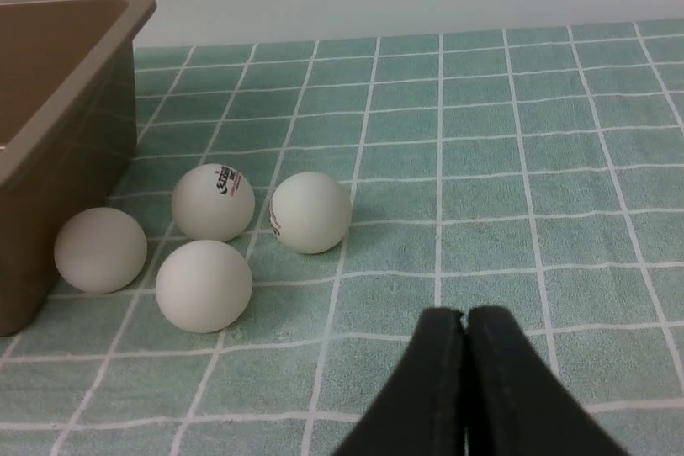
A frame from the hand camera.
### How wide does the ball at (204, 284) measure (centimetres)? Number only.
4.0

